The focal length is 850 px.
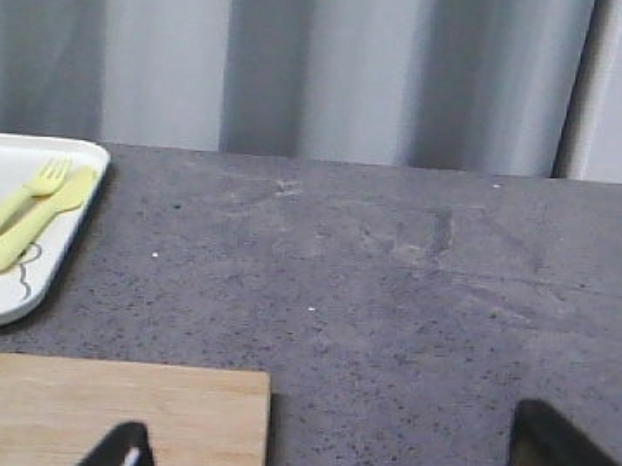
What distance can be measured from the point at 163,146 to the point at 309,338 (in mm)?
336

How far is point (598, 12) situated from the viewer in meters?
0.718

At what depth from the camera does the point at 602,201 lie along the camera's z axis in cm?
72.3

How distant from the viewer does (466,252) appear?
2.031ft

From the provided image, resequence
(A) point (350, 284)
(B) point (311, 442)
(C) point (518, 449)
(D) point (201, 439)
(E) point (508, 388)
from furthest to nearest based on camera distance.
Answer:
1. (A) point (350, 284)
2. (E) point (508, 388)
3. (B) point (311, 442)
4. (D) point (201, 439)
5. (C) point (518, 449)

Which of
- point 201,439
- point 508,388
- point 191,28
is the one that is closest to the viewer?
point 201,439

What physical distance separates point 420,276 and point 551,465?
1.608ft

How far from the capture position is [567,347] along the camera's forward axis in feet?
1.700

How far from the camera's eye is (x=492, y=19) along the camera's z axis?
720mm

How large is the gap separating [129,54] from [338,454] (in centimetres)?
45.5

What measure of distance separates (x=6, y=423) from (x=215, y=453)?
0.316 ft

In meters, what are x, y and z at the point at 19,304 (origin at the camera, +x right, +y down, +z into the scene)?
(-0.162, 0.040, 0.479)

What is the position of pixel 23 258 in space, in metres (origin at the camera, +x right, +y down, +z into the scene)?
(-0.182, 0.017, 0.544)

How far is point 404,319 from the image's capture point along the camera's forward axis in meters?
0.530

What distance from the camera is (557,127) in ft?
2.480

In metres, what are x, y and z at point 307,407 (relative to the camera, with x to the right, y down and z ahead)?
(-0.002, 0.091, 0.444)

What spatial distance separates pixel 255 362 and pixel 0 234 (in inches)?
8.05

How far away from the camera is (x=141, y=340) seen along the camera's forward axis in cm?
48.5

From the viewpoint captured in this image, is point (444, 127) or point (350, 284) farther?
point (444, 127)

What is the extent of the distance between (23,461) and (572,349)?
32.0cm

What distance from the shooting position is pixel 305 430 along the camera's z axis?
428 mm

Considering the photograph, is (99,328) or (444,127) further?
(444,127)

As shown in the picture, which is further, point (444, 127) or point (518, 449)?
point (444, 127)
